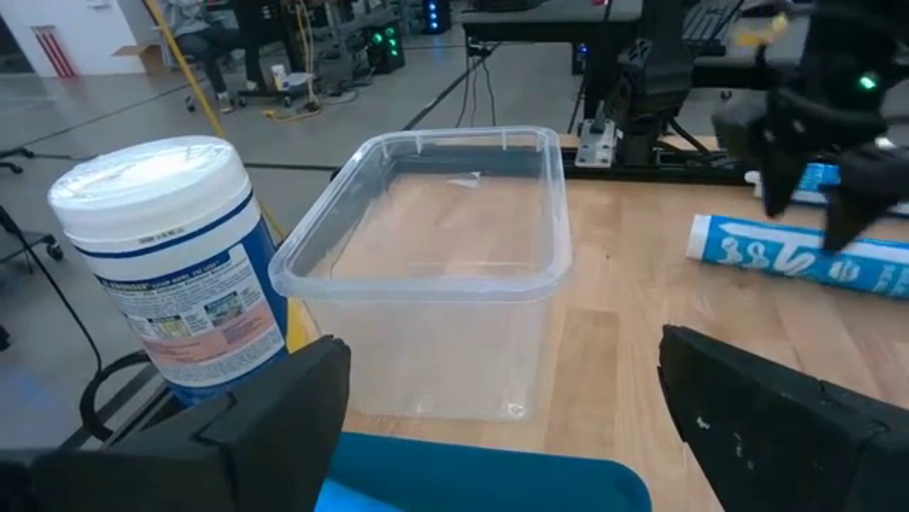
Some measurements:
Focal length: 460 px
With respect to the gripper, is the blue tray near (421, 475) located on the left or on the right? left
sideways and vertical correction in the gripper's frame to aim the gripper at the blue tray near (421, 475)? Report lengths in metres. left by 0.033 metres, down by 0.166 metres
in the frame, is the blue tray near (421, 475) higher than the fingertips no
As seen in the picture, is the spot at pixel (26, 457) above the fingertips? no
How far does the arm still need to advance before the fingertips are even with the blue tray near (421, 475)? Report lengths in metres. approximately 0.125 metres
